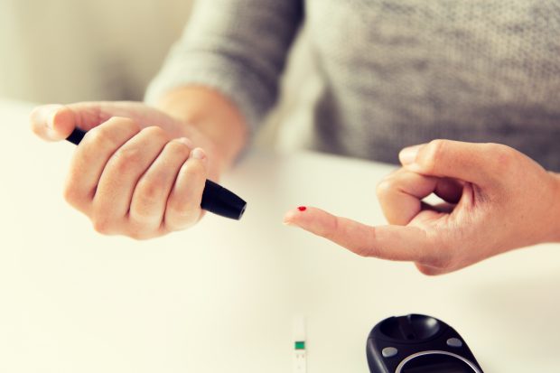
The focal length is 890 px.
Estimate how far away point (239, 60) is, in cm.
68.4
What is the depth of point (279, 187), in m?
0.582
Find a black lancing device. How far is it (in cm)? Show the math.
Pixel: (210, 192)
Endpoints: (71, 133), (243, 210)
Span in the image = sqrt((243 - 71)^2 + (210 - 133)^2) = 188 px
True span: about 9.8 cm
Depth = focal length * true span / span in the image = 890 * 9.8 / 188 = 46.4 cm
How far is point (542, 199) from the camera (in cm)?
46.6
